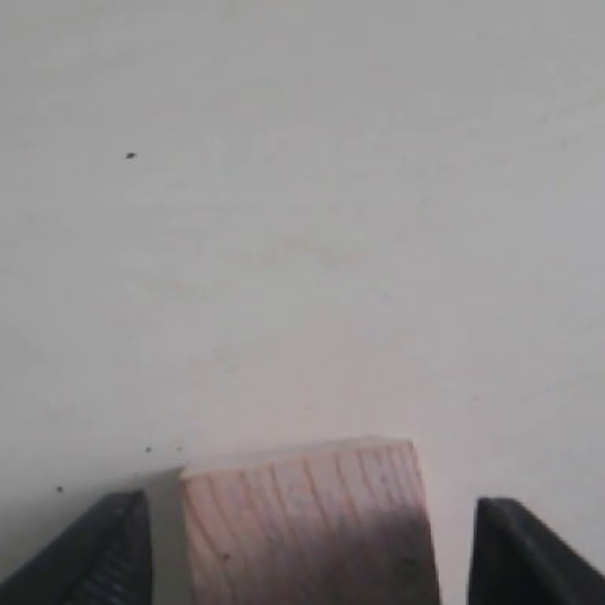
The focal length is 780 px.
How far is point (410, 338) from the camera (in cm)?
17.0
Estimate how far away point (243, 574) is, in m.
0.106
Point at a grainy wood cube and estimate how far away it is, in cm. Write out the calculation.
Position in the image: (312, 555)
Edge pixels: (196, 598), (434, 563)
Span in the image = √((434 - 196)² + (598 - 563)²) = 241 px
Real span ≈ 3.3 cm
Depth = focal length × real span / span in the image = 780 × 3.3 / 241 = 10.7 cm
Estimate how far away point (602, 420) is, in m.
0.175
